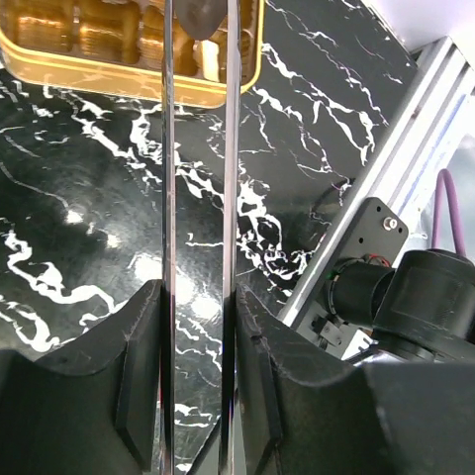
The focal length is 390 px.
Prompt: Quick sanity check: is the gold compartmented box seen at (85, 45) closer than 11 centimeters to the end effector tips?
[1] No
[2] Yes
Response: [1] No

